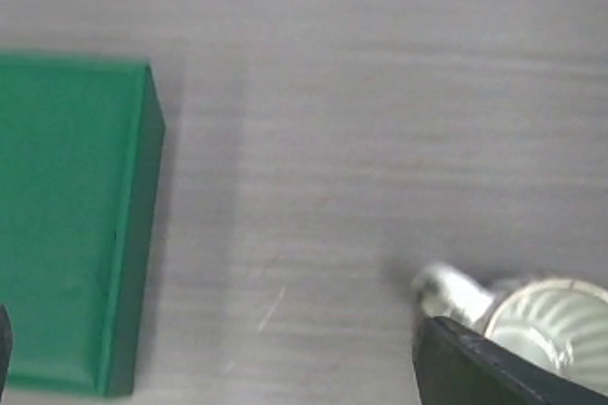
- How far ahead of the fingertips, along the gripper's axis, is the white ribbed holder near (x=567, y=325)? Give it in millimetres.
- 125 millimetres
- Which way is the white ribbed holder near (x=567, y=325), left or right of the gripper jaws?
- Right
